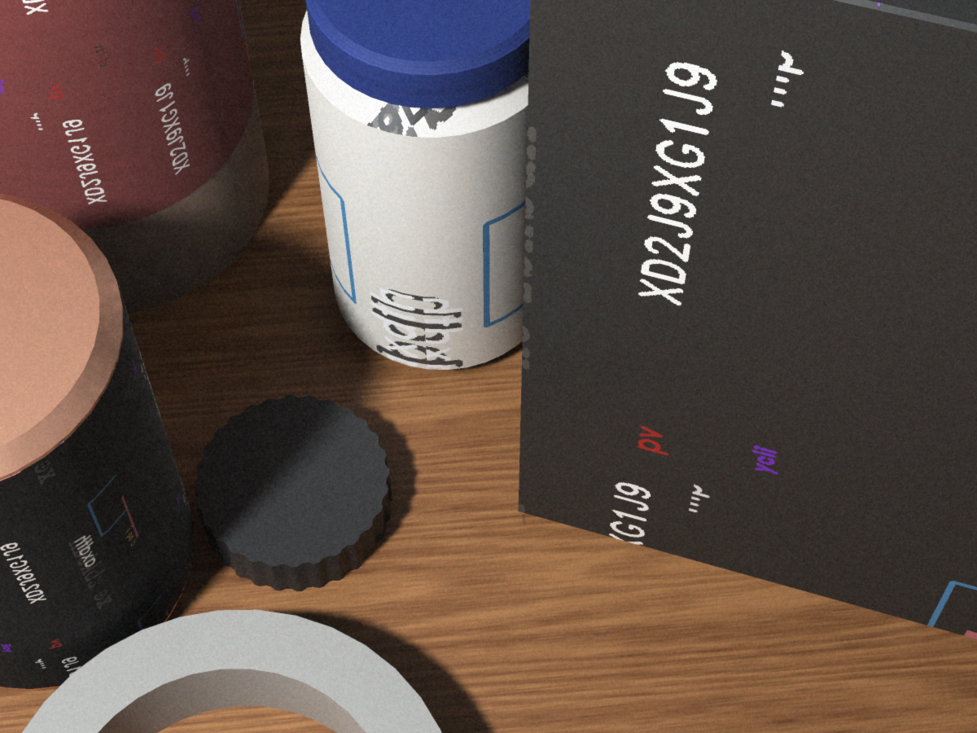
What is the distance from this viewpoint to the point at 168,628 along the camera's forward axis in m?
0.42

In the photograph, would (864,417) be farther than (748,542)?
No

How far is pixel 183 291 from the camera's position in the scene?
0.50 m

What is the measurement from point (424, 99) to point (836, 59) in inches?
4.75

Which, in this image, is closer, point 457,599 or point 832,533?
point 832,533

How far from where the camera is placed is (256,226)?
509mm

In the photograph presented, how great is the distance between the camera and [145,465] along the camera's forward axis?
396mm

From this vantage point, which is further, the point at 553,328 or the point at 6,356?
the point at 553,328

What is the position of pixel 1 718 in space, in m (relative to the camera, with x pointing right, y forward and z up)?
(-0.118, 0.434, -0.086)

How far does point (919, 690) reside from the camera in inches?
17.22

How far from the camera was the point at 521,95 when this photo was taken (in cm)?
39.9

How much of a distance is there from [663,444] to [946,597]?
82 millimetres

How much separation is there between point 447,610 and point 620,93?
0.18 meters

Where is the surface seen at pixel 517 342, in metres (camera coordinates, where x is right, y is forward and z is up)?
(0.008, 0.482, 0.006)

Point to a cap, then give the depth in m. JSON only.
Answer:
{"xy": [294, 493], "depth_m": 0.450}

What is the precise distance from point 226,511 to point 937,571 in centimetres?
17.4

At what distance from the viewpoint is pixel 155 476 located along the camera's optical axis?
405 mm

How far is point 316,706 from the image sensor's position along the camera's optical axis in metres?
0.42
